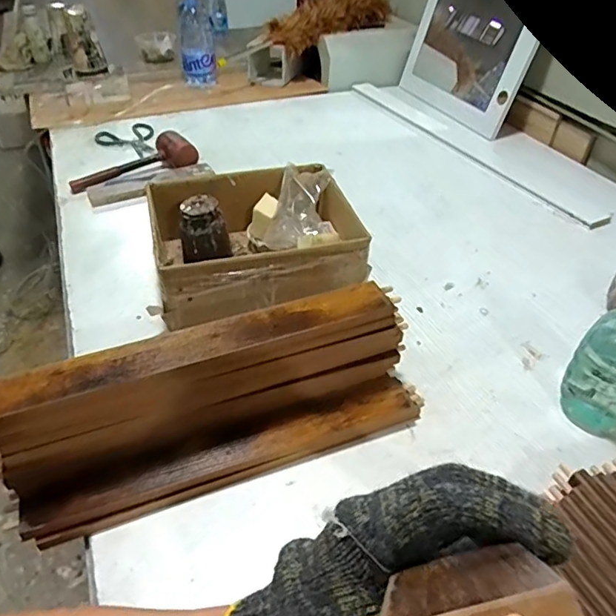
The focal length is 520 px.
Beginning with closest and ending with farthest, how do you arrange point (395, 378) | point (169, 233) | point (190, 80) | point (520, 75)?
point (395, 378)
point (169, 233)
point (520, 75)
point (190, 80)

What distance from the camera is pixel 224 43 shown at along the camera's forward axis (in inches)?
77.43

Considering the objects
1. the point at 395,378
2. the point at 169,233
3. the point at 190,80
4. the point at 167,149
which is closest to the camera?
the point at 395,378

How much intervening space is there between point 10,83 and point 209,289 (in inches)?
50.72

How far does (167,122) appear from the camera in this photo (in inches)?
52.47

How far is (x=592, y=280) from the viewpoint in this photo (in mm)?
909

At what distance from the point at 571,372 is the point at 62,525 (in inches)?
24.51

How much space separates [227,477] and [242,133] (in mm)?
967

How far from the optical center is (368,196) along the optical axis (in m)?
1.099

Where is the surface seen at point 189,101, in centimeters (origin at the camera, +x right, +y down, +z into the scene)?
(-34.0, -59.3, 146.7)

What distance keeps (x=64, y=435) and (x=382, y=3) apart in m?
1.623

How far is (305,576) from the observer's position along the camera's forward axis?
0.231 m

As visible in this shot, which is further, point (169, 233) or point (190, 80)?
point (190, 80)

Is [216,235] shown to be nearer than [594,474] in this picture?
No

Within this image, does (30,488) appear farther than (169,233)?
No

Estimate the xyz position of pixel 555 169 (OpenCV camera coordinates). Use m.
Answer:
(0.591, -0.332, 1.255)

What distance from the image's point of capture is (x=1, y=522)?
55.65 inches

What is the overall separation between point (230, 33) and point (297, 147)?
1119 millimetres

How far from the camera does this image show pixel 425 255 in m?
0.952

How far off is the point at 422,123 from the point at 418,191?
382mm

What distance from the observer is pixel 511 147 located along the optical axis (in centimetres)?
133.9

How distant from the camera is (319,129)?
1325 mm

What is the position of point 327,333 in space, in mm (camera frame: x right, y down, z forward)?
(22, 29, 601)
